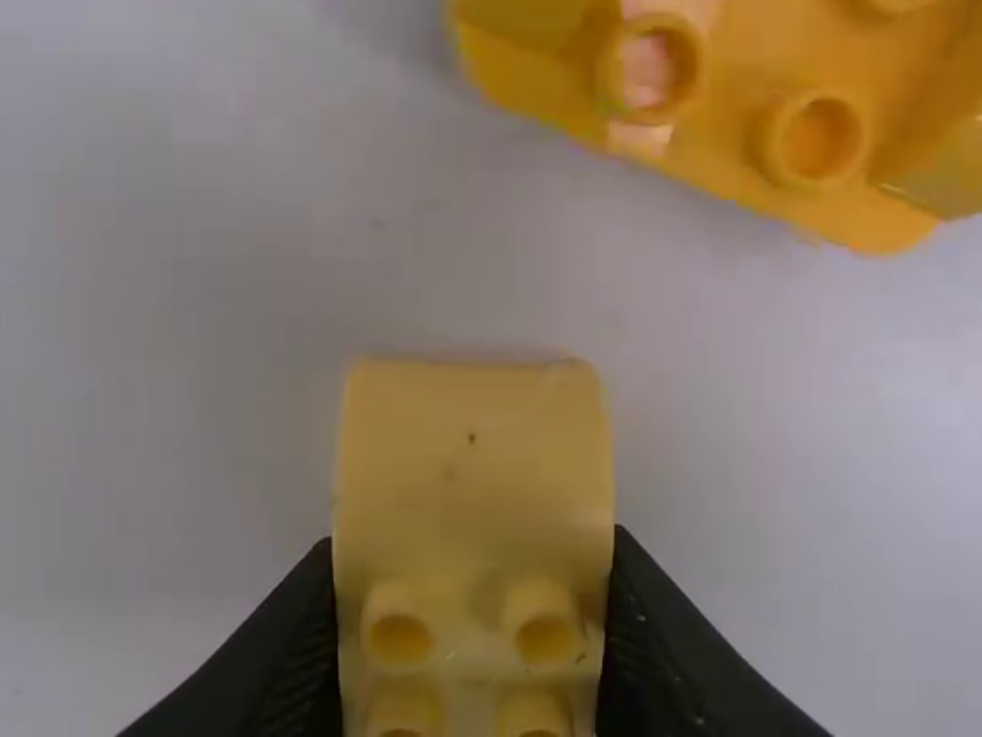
Which direction along each gripper axis, and how far, to get the fingertips on the yellow block at pixel (475, 516) in centimetres? 0.0 to the right / 2.1 up / 1.3 back
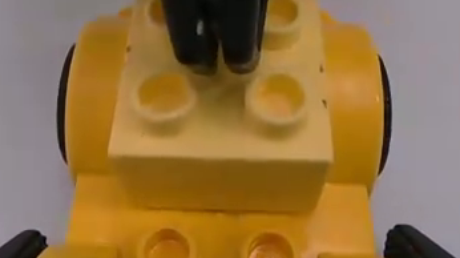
Which direction along each gripper axis, and how far, to get the fingertips on the yellow block at pixel (222, 142) in centimetres? 0.1 to the right / 3.1 up / 0.9 back
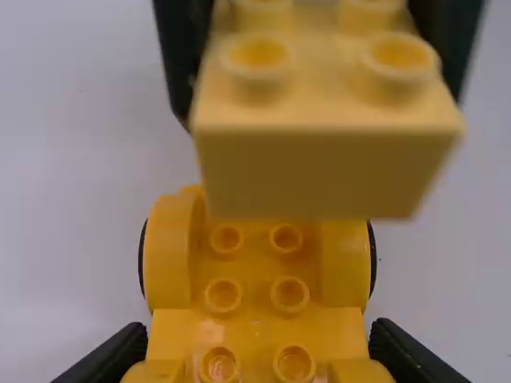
Which direction along each gripper axis, and how far, to get the fingertips on the yellow block at pixel (325, 117) in centimetres? 0.8 to the right / 6.4 up / 2.5 back
